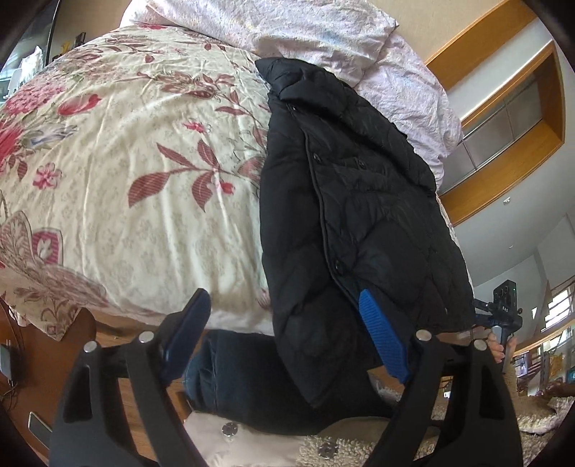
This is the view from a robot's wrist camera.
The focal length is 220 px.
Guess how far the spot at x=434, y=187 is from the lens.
19.4 inches, roughly.
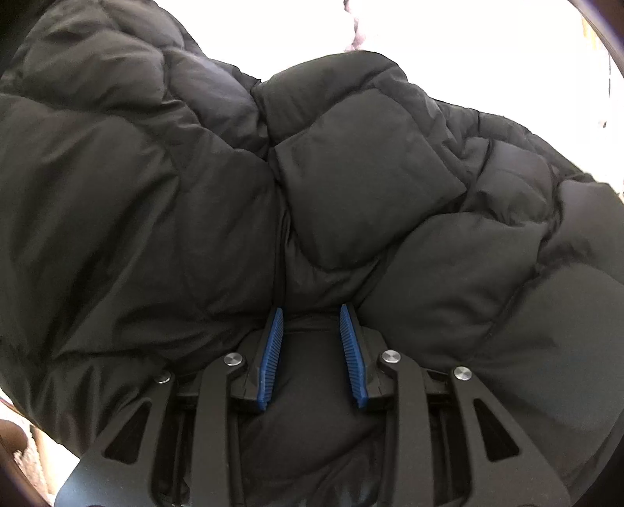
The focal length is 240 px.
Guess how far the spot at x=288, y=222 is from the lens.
5.1 inches, roughly.
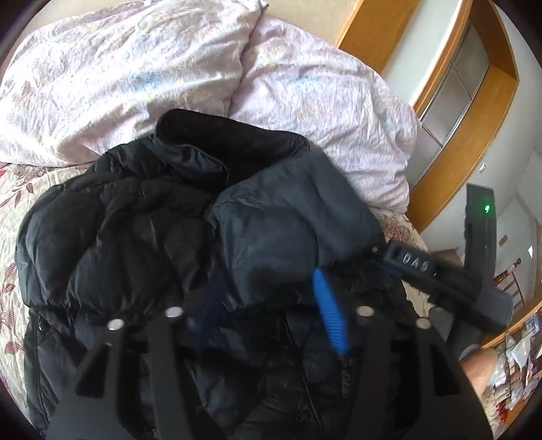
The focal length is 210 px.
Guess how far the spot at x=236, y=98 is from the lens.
13.0 inches, roughly.
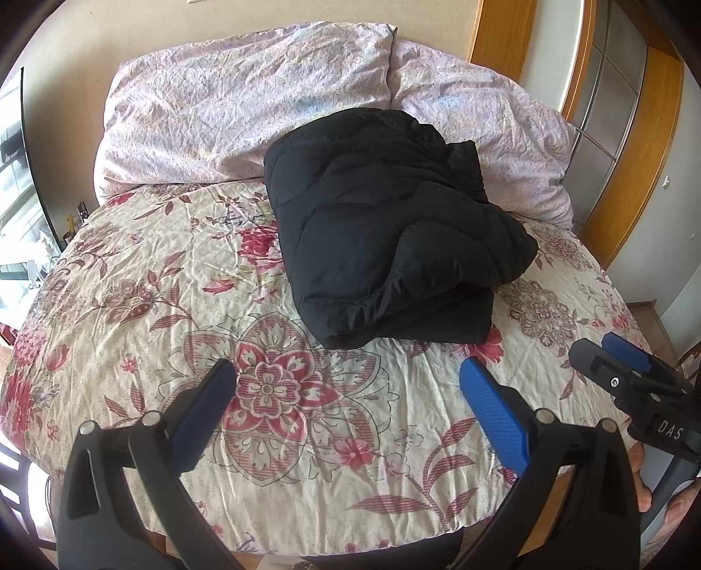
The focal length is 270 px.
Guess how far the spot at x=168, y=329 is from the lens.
9.3 inches, roughly.
